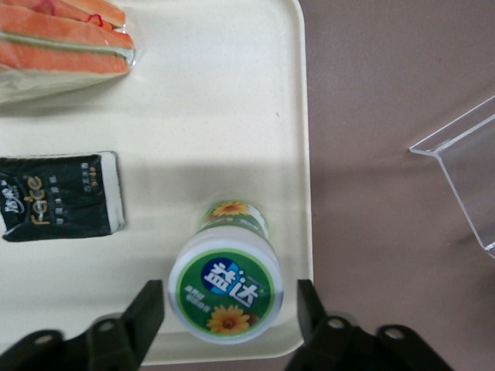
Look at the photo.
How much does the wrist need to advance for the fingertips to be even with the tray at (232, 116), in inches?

Around 2.4 in forward.

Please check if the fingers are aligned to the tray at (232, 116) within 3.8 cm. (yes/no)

no

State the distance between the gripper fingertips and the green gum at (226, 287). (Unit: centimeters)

I'd put it at 2.0 cm.

